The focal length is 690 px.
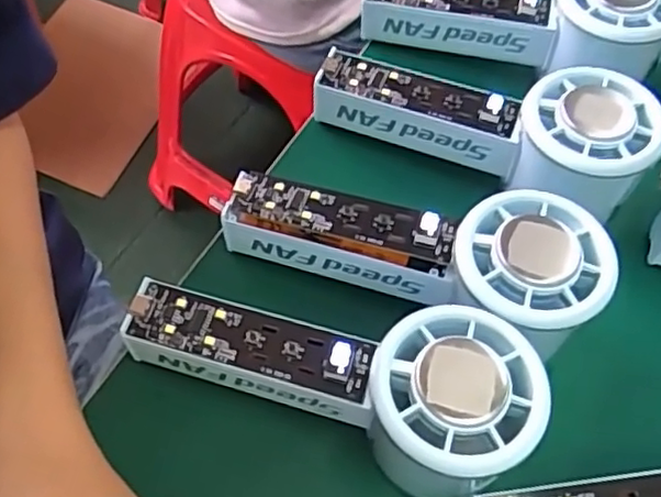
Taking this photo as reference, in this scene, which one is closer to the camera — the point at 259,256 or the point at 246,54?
the point at 259,256

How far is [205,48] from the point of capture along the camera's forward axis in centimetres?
83.4

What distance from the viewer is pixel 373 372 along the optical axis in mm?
239

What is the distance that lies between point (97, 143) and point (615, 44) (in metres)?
1.347

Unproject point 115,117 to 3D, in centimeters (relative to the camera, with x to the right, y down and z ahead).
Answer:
(-47.2, -28.6, 147.0)

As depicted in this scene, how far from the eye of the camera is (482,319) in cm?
24.5

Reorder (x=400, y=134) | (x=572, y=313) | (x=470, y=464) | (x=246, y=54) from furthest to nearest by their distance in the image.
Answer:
1. (x=246, y=54)
2. (x=400, y=134)
3. (x=572, y=313)
4. (x=470, y=464)

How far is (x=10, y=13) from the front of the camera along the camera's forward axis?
0.316 m

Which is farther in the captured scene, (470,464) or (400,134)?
(400,134)

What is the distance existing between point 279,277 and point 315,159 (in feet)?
0.284

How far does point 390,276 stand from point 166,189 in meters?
0.921

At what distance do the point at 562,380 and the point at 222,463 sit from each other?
0.491ft

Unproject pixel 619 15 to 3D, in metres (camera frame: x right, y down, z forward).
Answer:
(0.132, -0.108, 0.328)

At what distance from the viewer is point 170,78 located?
0.918 meters

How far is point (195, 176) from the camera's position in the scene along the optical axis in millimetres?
1045

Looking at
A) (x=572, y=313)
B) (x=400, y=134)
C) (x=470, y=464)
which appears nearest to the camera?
(x=470, y=464)

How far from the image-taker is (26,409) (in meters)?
0.222

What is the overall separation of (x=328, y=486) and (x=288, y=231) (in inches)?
4.01

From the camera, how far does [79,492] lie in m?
0.205

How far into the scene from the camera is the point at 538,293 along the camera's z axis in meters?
0.254

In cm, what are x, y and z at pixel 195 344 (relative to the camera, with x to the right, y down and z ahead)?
(-5.1, 3.5, 25.3)

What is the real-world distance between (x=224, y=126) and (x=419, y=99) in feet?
3.240
